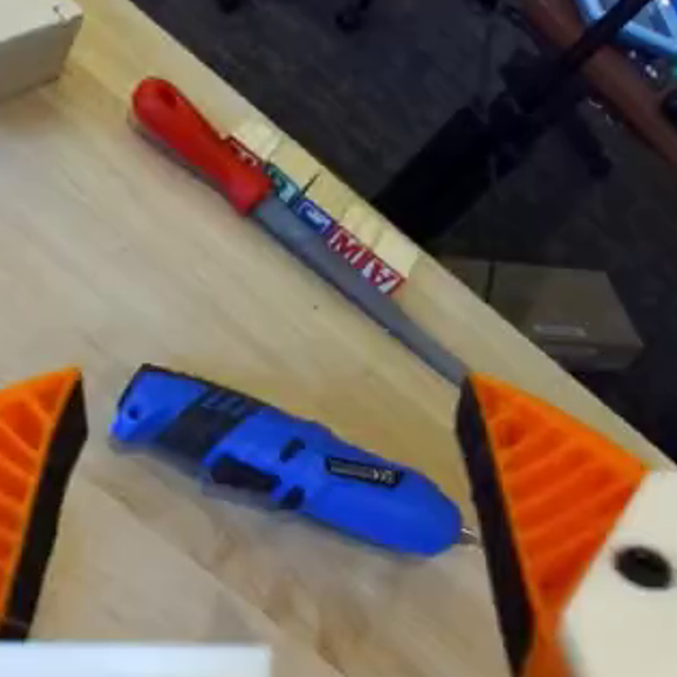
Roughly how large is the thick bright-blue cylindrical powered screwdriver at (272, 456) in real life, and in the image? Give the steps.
Physical size ≈ 20.4 cm
Endpoints: (121, 396), (466, 534)
Size in the image = √((466 - 121)² + (534 - 396)²) = 372 px
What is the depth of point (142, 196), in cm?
48.6
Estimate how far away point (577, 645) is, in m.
0.108
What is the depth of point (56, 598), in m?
0.350
